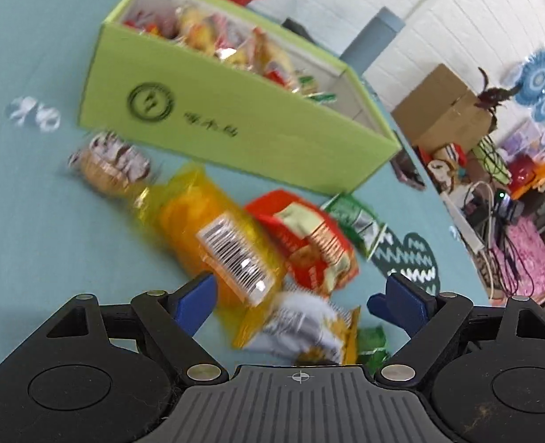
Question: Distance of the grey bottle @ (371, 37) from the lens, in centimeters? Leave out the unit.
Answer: 53.5

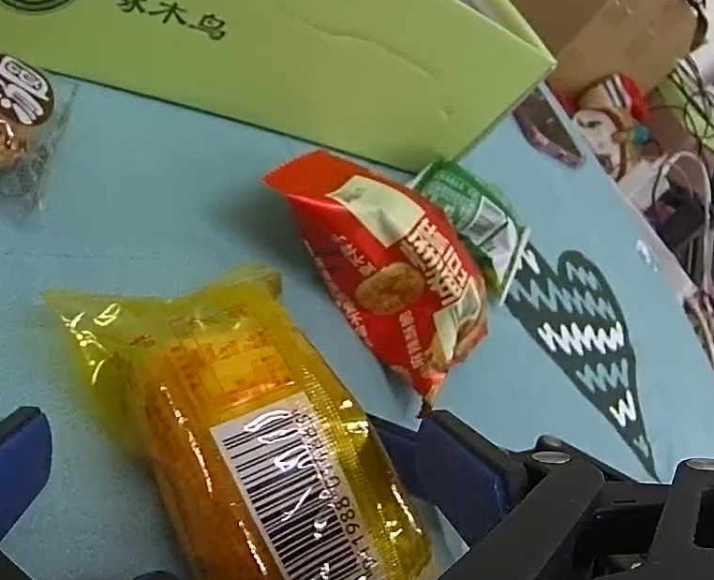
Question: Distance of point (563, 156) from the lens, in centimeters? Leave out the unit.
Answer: 53.9

